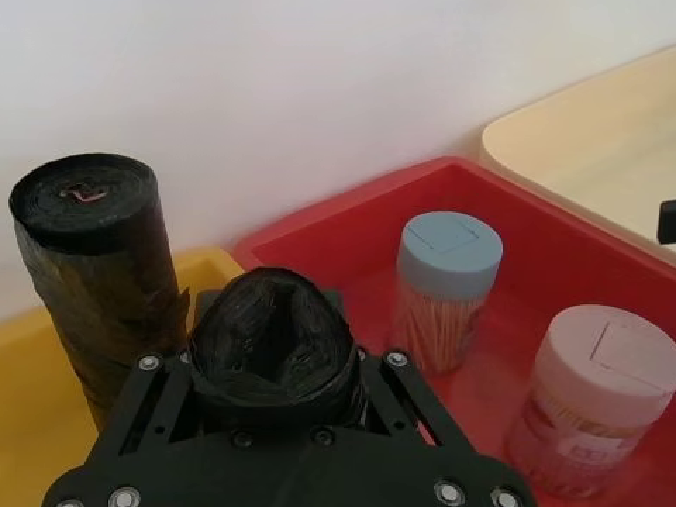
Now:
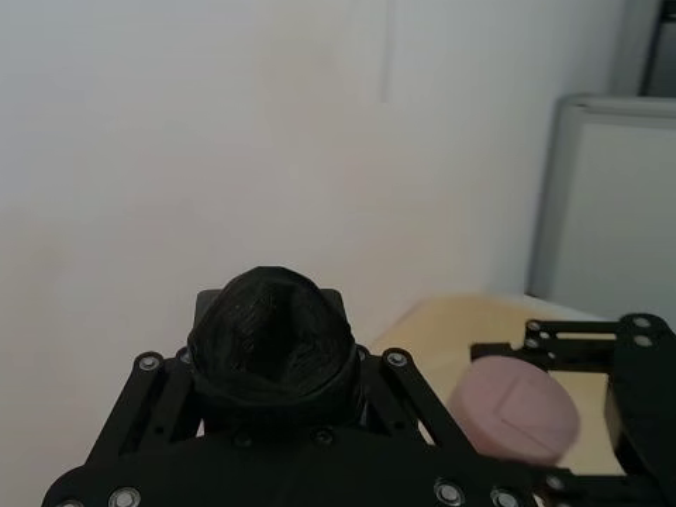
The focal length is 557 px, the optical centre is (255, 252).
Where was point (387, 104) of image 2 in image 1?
out of view
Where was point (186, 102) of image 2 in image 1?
out of view
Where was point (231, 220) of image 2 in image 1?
out of view
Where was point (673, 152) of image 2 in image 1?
out of view
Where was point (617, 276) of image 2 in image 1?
out of view
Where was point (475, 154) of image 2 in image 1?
out of view
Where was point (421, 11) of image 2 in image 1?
out of view
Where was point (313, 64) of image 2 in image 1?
out of view
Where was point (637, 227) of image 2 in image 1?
out of view
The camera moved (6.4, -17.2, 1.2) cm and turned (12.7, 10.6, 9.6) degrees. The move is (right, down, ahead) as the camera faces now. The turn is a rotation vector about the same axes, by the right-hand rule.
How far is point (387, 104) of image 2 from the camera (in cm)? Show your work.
Same point in image 1: out of view, so can't triangulate
Depth ≈ 42.3 cm
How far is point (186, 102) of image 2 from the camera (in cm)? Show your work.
Same point in image 1: out of view, so can't triangulate
Depth ≈ 28.2 cm
